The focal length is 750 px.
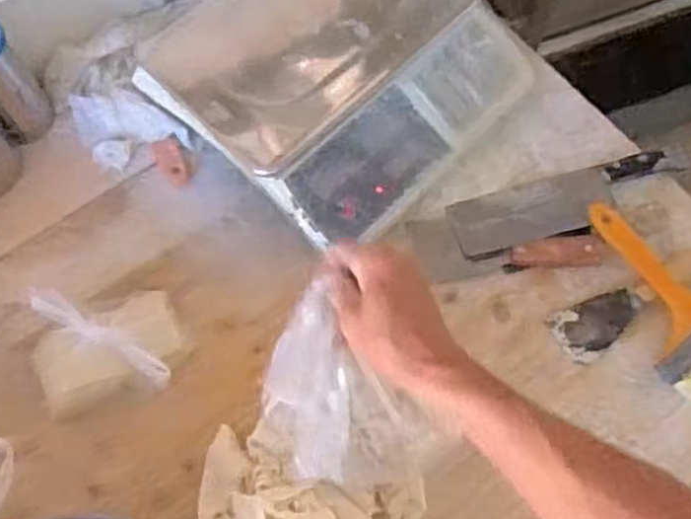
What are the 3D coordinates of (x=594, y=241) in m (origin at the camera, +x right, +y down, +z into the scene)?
(0.252, -0.019, 0.765)

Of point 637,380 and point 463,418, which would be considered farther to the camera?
point 637,380

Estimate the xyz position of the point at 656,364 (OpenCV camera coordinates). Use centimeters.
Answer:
(29.4, 9.9, 72.5)

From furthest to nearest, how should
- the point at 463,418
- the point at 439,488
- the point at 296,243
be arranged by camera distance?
1. the point at 296,243
2. the point at 439,488
3. the point at 463,418

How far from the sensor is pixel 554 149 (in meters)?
0.837

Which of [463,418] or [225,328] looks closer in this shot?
[463,418]

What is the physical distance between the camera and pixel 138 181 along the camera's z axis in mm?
836

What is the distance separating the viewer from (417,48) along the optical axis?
77.7cm

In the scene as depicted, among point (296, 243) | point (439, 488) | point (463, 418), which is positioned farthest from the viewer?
point (296, 243)

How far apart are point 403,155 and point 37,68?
1.416 ft

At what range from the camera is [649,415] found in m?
0.714

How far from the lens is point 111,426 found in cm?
71.7

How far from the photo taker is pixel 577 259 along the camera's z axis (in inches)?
30.03

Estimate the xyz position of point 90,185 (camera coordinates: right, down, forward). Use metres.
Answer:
(-0.285, -0.083, 0.833)

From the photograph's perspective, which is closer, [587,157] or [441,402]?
[441,402]

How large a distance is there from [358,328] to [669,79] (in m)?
1.329

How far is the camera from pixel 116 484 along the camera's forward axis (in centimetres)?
70.9

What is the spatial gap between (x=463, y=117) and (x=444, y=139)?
0.119 ft

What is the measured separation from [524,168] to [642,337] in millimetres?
217

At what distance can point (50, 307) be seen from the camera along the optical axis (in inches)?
28.52

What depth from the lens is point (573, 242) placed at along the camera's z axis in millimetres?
769

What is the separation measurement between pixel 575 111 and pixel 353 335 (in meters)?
0.464

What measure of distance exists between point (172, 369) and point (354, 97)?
32.7 cm
